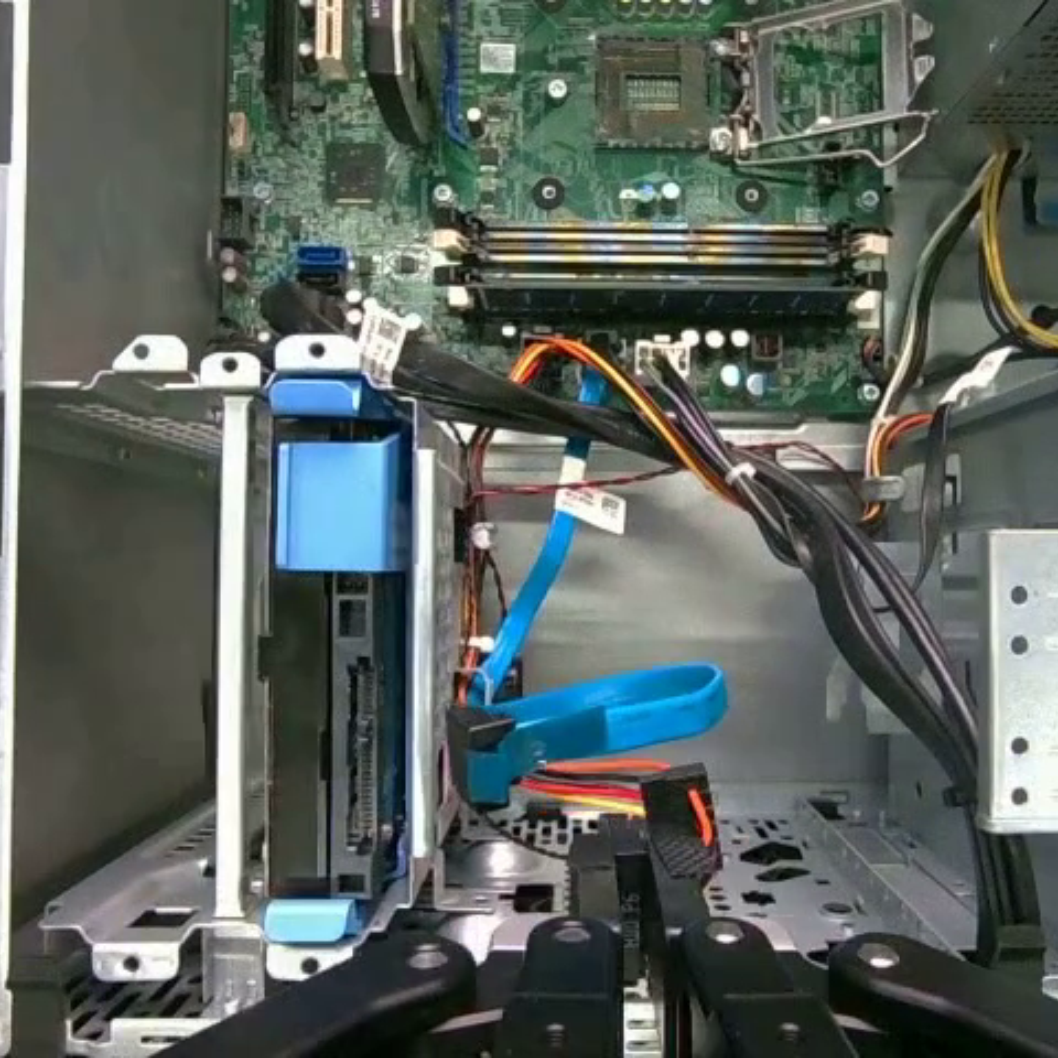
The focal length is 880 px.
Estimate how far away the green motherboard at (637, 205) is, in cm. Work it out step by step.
Physical size ≈ 23.9 cm
Edge pixels: (225, 199), (882, 209)
Size in pixels = √((882 − 225)² + (209 − 199)²) = 657 px
Distance = focal length × physical size ÷ size in pixels = 880 × 23.9 ÷ 657 = 32.0 cm
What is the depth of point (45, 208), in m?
0.193
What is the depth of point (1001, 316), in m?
0.293
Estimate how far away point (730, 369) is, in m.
0.312
